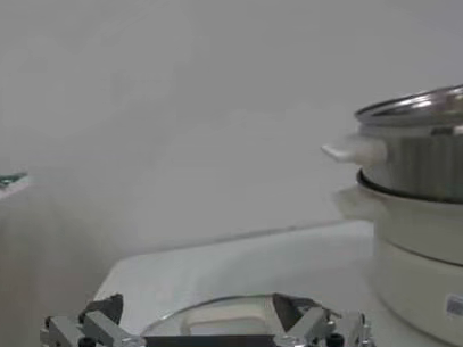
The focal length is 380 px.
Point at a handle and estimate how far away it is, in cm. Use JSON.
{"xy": [360, 150], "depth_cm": 35.8}
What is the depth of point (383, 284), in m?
0.41
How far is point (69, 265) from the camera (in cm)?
79.9
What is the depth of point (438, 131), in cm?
29.4
